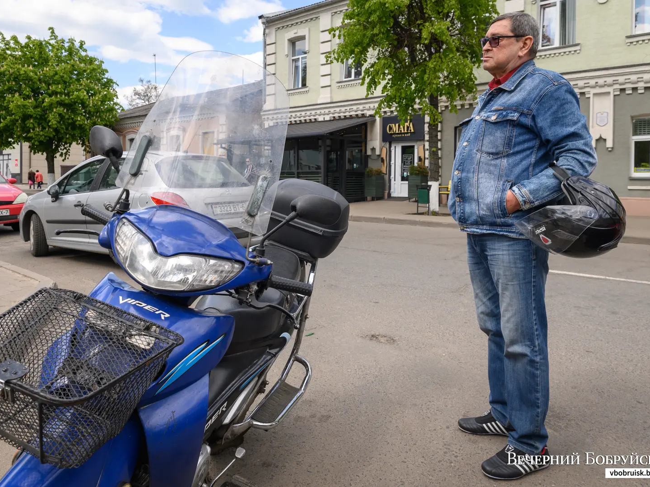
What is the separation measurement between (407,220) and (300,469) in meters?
12.6

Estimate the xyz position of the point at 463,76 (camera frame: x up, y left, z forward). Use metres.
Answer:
(4.39, -3.65, 14.87)

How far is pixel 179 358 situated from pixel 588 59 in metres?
17.8

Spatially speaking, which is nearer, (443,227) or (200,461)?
(200,461)

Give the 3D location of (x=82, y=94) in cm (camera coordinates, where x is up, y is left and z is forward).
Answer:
(790, 1289, 2961)

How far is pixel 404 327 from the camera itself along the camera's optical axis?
16.3 ft

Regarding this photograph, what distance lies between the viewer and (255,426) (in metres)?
2.40

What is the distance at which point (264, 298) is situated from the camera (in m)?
2.44

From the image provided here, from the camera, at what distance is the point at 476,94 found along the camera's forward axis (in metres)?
18.7

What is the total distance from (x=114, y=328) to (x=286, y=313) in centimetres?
74

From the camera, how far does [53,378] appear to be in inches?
59.0

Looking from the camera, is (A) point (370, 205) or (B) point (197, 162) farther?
(A) point (370, 205)

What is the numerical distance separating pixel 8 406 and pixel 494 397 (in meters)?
2.33

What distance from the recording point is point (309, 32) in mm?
22992

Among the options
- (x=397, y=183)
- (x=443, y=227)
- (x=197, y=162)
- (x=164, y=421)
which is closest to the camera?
(x=164, y=421)

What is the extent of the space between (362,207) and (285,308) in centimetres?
1668

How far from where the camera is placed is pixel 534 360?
2580 mm

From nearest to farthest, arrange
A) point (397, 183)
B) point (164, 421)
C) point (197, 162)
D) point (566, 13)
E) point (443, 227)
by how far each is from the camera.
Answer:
point (164, 421), point (197, 162), point (443, 227), point (566, 13), point (397, 183)

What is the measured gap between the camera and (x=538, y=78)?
8.18 feet

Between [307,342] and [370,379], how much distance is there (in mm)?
859

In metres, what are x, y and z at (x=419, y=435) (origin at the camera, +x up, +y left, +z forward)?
(-1.03, -0.50, 3.03)

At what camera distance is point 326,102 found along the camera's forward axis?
22.8 metres

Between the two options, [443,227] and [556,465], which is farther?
[443,227]
